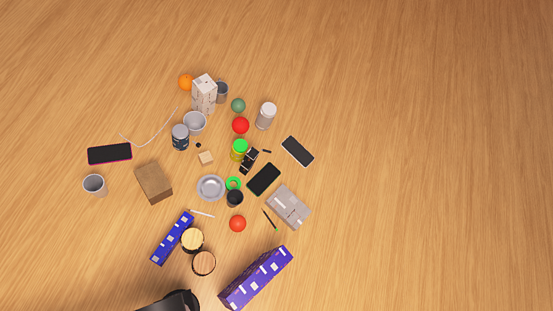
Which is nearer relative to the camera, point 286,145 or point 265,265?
point 265,265

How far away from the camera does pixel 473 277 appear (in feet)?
4.60

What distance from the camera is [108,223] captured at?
1.11 m

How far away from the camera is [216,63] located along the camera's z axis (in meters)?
1.49

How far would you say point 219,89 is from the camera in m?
1.41

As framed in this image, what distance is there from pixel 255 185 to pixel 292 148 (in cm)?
25.2

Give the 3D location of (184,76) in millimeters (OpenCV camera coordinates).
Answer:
(-393, -338, 1338)

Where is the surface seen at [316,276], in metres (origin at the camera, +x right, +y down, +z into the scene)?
(0.159, 0.475, 1.228)

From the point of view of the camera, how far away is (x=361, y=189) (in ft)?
4.69

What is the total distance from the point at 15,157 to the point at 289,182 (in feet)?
3.36

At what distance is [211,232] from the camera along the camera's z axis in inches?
46.77

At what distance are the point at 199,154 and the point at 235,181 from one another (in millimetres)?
179

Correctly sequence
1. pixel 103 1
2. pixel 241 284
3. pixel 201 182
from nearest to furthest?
1. pixel 241 284
2. pixel 201 182
3. pixel 103 1

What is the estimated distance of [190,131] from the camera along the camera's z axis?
1265 mm

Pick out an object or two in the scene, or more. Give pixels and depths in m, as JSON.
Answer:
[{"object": "cup", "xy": [95, 185], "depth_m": 1.118}, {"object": "phone", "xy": [297, 151], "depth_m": 1.409}, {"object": "box", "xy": [203, 94], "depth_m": 1.182}]

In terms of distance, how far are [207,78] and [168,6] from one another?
2.009 feet

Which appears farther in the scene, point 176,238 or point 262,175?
point 262,175

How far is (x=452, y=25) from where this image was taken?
2082mm
